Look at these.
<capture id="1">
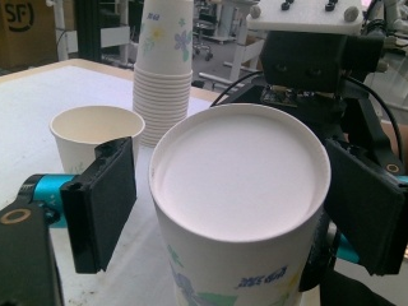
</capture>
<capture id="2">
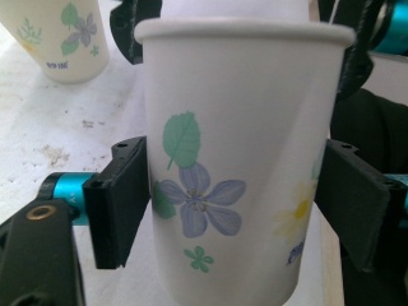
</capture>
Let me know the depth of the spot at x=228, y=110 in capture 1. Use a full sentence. Looking through the camera, the spot at x=228, y=110 in capture 1 is about 9.2 cm away.
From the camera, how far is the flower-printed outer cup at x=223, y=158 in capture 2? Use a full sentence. The range from the camera to the flower-printed outer cup at x=223, y=158 in capture 2 is 6.3 cm.
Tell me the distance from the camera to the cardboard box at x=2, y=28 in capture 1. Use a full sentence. The range from the camera to the cardboard box at x=2, y=28 in capture 1 is 198.8 cm.
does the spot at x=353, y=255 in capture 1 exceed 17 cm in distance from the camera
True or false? false
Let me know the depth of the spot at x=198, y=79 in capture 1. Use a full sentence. From the lens, the spot at x=198, y=79 in capture 1 is about 269.7 cm away.
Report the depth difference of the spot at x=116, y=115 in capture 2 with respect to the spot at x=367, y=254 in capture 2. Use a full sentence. From the viewpoint, the spot at x=116, y=115 in capture 2 is farther than the spot at x=367, y=254 in capture 2 by approximately 13.7 cm.
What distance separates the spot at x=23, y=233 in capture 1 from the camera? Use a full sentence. The spot at x=23, y=233 in capture 1 appears at a camera distance of 5.8 cm.
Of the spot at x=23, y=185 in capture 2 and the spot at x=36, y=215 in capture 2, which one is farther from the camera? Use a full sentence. Of the spot at x=36, y=215 in capture 2 and the spot at x=23, y=185 in capture 2, the one sitting further away is the spot at x=23, y=185 in capture 2.
